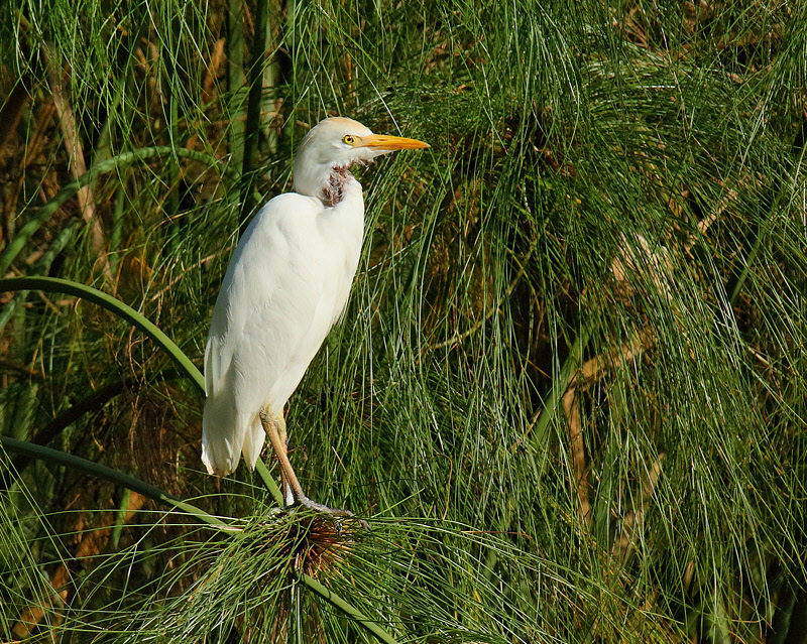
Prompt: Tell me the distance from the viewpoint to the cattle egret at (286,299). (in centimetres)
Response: Around 114.3 centimetres.

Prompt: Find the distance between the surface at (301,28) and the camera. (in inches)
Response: Around 43.1 inches.

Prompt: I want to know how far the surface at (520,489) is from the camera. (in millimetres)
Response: Around 1133 millimetres.

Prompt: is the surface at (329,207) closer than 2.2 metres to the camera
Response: Yes.

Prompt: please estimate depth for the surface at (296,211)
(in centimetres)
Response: Around 112.9 centimetres.

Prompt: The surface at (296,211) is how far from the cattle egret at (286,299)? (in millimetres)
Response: Around 72 millimetres.

